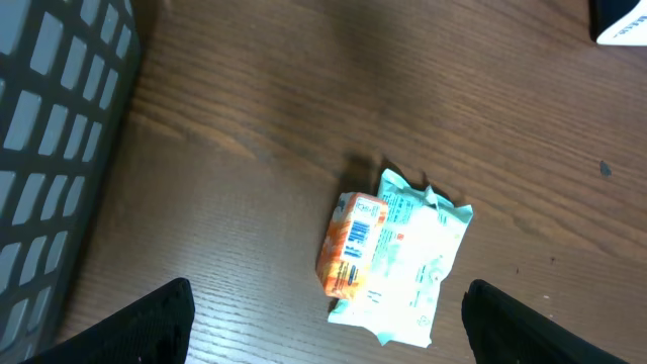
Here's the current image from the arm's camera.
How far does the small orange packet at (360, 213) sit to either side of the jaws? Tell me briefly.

Maybe 2.5cm to the right.

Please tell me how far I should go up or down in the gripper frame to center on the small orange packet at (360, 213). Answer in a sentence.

You'd move 4.9cm down.

